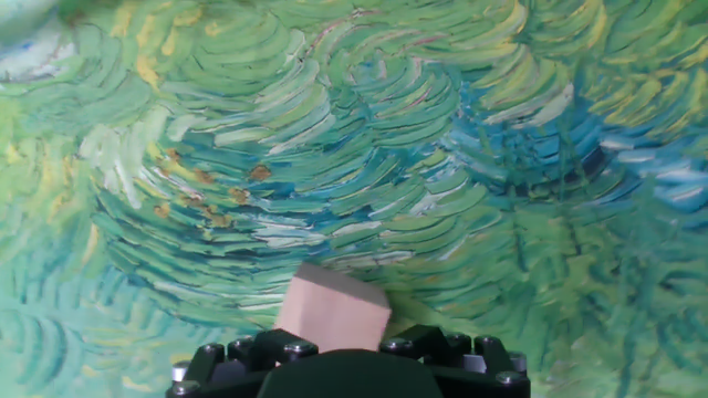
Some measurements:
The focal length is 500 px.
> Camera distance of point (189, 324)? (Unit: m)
0.327 meters
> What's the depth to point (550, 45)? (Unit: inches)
13.0 inches
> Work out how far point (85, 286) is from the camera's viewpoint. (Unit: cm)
32.6 centimeters
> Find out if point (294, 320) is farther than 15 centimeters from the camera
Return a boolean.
true
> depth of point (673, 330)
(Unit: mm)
332 millimeters
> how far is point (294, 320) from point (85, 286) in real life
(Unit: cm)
15.3 centimeters
